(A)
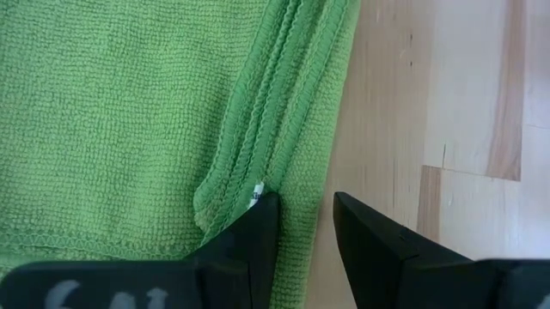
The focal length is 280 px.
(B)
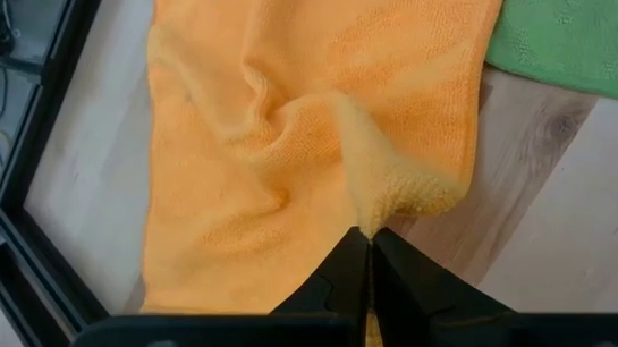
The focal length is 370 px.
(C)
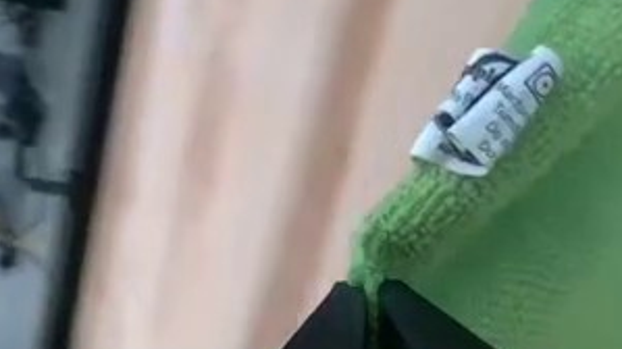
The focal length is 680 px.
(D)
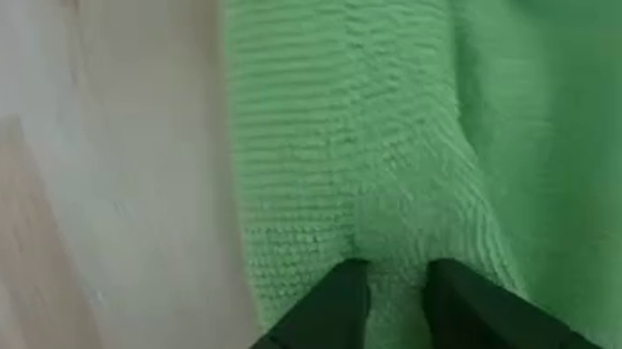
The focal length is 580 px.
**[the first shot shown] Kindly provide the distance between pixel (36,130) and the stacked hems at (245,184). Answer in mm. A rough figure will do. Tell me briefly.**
About 88 mm, straight-line.

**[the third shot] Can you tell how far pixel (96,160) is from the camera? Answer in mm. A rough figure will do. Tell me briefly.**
Somewhere near 465 mm.

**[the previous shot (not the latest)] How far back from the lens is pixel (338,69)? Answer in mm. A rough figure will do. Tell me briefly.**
298 mm or so.

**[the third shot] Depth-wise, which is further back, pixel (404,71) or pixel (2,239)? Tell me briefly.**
Pixel (2,239), I'd say.

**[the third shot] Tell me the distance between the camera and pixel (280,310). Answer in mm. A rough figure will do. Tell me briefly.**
The camera is 317 mm from pixel (280,310).

